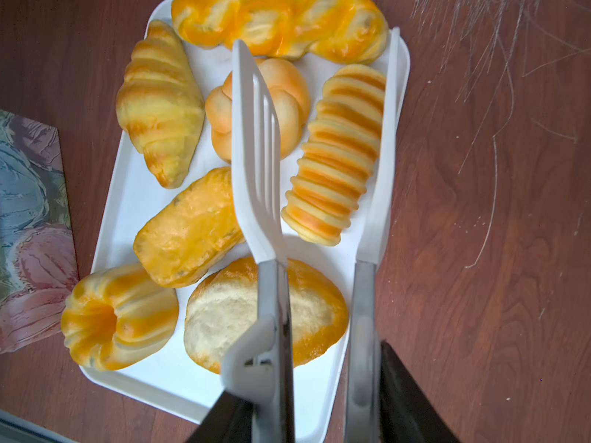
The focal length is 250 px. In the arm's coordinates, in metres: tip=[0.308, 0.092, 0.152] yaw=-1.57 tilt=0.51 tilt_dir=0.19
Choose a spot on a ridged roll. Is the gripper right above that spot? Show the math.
Ridged roll: at (341, 148)
Going straight down, the gripper lands at: (339, 281)
Error right in the picture ≈ 0.002 m
Error up in the picture ≈ 0.105 m
Picture right, in the arm's axes = (cos(yaw), sin(yaw)) = (cos(-1.57), sin(-1.57)) = (0.001, -1.000)
Picture up, in the arm's axes = (-sin(yaw), cos(yaw)) = (1.000, 0.001)
Move = error right · picture right + error up · picture up = 0.002 · (0.001, -1.000) + 0.105 · (1.000, 0.001) = (0.105, -0.002) m
New position = tip + move = (0.308, 0.092) + (0.105, -0.002) = (0.413, 0.090) m
Distance to move = √(0.105² + (-0.002)²) = 0.105 m
Lined up (within 0.02 m)? 0.105 ≥ 0.02, so no
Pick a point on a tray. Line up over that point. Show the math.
Tray: at (166, 382)
Going straight down, the gripper lands at: (339, 281)
Error right in the picture ≈ -0.175 m
Error up in the picture ≈ -0.103 m
Picture right, in the arm's axes = (cos(yaw), sin(yaw)) = (cos(-1.57), sin(-1.57)) = (0.001, -1.000)
Picture up, in the arm's axes = (-sin(yaw), cos(yaw)) = (1.000, 0.001)
Move = error right · picture right + error up · picture up = -0.175 · (0.001, -1.000) + (-0.103) · (1.000, 0.001) = (-0.103, 0.175) m
New position = tip + move = (0.308, 0.092) + (-0.103, 0.175) = (0.205, 0.267) m
Distance to move = √((-0.103)² + 0.175²) = 0.203 m
Already lined up (within 0.02 m)? 0.203 ≥ 0.02, so no
